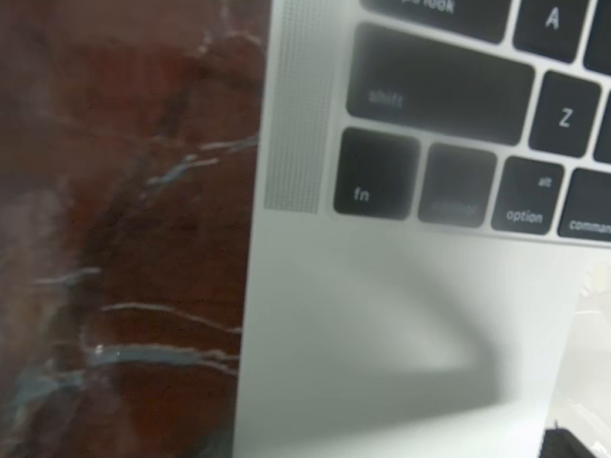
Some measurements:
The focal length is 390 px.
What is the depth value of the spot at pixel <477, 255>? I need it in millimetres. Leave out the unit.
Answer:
90
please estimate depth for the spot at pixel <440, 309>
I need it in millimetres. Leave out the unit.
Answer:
94
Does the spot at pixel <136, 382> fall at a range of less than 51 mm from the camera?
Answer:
No.
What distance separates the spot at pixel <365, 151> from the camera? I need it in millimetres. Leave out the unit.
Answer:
82
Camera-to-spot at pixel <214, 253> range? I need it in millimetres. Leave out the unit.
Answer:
90
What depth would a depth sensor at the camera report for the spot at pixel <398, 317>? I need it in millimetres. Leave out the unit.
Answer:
93
